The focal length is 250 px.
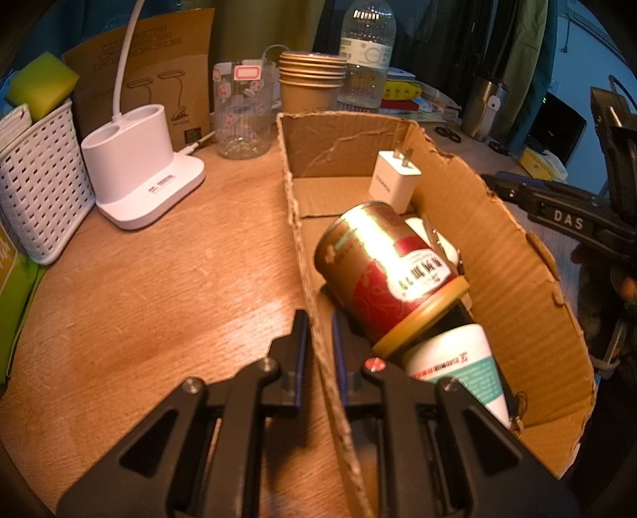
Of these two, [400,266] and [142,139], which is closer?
[400,266]

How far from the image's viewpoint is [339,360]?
0.08 meters

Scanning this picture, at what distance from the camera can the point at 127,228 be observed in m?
0.15

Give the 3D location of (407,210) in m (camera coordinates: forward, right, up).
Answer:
(0.202, 0.081, 0.042)

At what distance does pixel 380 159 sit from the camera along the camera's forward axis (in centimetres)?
17.7

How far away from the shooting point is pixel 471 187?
5.47 inches

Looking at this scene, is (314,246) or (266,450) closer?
(266,450)

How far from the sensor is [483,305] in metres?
0.13

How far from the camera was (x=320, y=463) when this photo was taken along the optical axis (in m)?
0.09

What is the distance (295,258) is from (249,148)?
140mm

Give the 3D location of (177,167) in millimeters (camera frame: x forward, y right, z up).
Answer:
(197, -133, 87)

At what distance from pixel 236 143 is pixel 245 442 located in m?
0.24

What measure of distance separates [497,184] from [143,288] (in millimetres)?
267

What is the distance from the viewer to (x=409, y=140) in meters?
0.20

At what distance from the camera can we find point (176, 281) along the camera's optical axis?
0.456ft

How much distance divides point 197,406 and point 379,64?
0.32 meters

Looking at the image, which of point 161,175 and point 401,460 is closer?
point 401,460

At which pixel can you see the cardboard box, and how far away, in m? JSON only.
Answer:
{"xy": [510, 279], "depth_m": 0.112}
